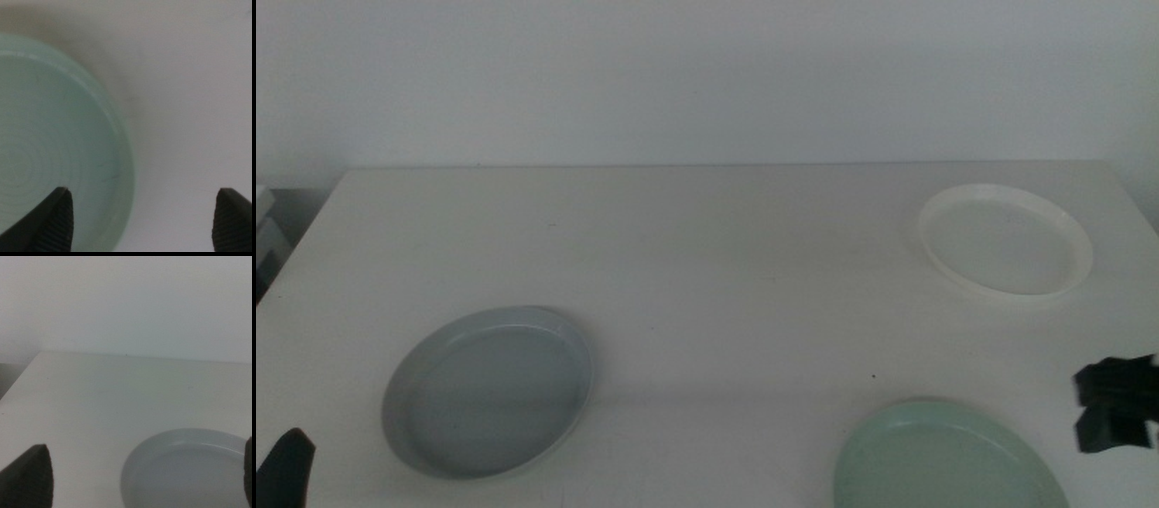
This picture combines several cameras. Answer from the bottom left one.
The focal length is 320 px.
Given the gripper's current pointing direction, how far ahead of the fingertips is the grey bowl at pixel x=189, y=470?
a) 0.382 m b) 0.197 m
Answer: b
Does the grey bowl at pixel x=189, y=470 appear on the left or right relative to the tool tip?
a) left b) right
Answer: b
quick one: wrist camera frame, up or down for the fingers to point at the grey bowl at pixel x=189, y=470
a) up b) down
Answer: b
